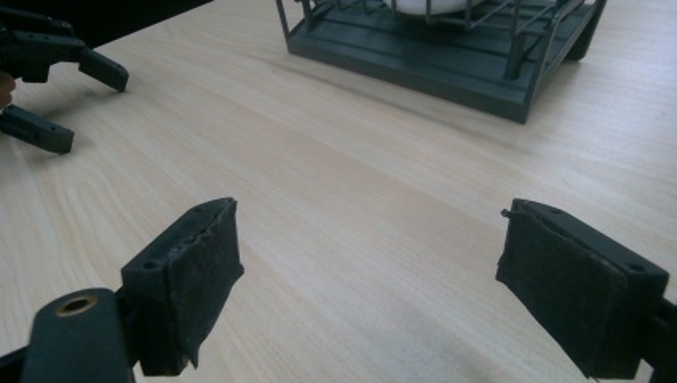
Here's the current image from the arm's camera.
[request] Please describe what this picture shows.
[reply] The picture shows an open black gripper above a light wood-grain surface, with a dark wire rack holding something white at the top and another black gripper at the upper left.
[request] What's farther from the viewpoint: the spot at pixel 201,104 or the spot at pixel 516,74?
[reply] The spot at pixel 201,104
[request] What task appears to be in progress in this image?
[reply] A robot appears to be working at a table with a dish rack, though its gripper is open and holds nothing.
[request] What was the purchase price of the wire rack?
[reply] The price cannot be determined from the photo.
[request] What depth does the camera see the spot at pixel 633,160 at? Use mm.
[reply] 178 millimeters
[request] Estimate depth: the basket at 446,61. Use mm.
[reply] 240 millimeters
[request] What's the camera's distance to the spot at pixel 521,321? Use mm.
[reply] 131 millimeters
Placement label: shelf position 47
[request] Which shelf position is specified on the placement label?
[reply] Shelf position 47.
